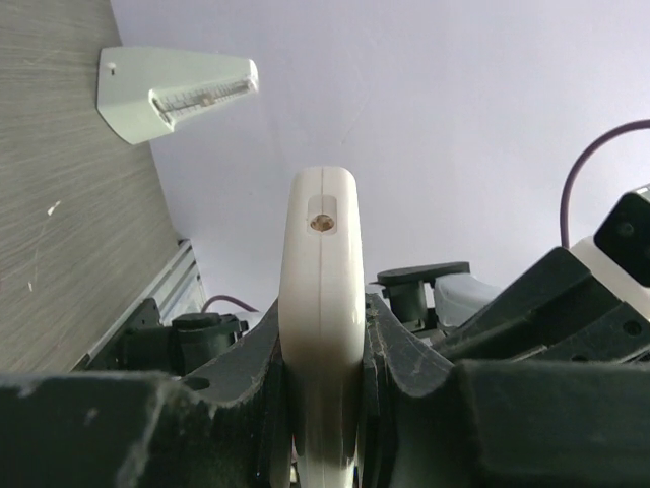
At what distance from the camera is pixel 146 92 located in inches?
22.52

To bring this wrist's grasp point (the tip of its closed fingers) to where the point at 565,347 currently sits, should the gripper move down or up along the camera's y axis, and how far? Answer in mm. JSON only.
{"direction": "down", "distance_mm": 32}

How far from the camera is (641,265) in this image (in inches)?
9.04

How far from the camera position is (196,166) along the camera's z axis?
0.766m

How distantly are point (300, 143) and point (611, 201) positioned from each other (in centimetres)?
58.9

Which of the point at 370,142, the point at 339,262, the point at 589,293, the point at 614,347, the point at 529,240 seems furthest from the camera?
the point at 529,240

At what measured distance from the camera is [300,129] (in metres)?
0.747

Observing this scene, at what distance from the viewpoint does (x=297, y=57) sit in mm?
708

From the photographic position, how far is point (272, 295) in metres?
0.858

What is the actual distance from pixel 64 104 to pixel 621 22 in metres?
0.826

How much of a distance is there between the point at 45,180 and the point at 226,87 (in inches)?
10.10

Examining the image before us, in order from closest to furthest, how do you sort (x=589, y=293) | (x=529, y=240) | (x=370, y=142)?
(x=589, y=293), (x=370, y=142), (x=529, y=240)

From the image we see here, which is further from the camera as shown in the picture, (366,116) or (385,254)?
(385,254)

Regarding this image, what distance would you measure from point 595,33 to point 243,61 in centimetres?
57.4

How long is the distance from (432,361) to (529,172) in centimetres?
79.2

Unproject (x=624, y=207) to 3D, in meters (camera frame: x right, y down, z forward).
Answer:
(0.165, -0.020, 0.233)

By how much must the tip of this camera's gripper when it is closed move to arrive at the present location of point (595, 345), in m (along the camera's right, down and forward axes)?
(0.129, 0.030, 0.056)

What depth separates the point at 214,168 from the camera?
0.768 metres

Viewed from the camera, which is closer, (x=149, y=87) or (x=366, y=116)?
(x=149, y=87)

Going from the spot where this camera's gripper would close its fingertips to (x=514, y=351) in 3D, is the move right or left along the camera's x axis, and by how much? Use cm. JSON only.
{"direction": "right", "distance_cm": 9.6}

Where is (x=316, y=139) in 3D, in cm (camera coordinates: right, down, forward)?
(-1.4, -17.9, 75.3)

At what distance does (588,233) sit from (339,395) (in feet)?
2.909

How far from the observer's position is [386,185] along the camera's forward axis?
0.783m

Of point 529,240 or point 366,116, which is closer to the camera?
point 366,116

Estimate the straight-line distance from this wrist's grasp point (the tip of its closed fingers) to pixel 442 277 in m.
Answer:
0.440

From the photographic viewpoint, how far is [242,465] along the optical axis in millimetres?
61

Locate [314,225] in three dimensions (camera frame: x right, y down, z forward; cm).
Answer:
(-0.2, -0.4, 9.8)
